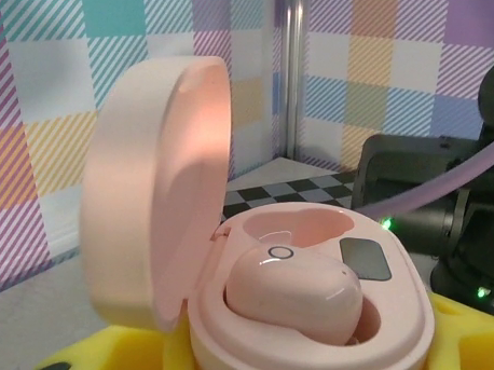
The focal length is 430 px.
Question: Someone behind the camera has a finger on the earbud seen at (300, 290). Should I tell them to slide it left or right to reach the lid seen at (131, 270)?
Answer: left

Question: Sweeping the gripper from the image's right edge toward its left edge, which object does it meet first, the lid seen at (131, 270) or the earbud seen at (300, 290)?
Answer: the earbud

